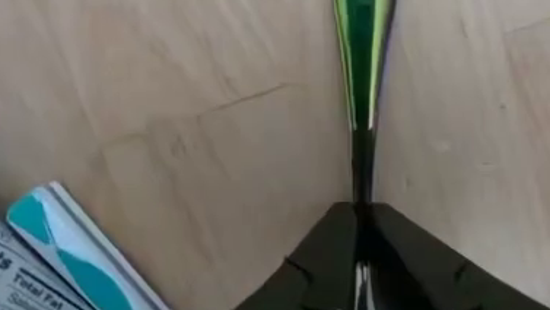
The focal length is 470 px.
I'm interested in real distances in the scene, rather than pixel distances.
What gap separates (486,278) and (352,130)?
4.3 cm

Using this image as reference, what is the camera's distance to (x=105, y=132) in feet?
0.361

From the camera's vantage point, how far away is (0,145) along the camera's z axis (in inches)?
4.50

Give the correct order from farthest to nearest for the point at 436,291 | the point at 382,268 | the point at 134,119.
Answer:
1. the point at 134,119
2. the point at 382,268
3. the point at 436,291

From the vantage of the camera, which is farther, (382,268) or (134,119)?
(134,119)

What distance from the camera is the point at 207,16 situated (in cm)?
10.1

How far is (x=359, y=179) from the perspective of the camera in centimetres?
10.2

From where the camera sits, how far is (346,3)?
94mm

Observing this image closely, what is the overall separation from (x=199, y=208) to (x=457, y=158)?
0.194 ft

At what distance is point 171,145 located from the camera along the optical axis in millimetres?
109

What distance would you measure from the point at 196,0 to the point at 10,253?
67mm

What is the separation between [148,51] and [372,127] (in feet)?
0.169

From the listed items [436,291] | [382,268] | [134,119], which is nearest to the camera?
[436,291]

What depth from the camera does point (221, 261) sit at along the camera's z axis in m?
0.113

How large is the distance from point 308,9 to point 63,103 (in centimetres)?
5.9

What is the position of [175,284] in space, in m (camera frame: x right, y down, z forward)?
(-0.023, 0.031, 0.116)

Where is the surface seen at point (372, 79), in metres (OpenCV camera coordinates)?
(0.020, -0.016, 0.096)

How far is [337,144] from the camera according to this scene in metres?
0.103

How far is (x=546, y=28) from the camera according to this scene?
0.092 metres

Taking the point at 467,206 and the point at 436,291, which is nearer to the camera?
the point at 436,291

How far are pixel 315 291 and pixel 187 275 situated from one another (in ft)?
0.188

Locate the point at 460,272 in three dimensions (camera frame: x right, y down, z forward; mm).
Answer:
(28, 17, 69)

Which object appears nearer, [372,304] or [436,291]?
[436,291]
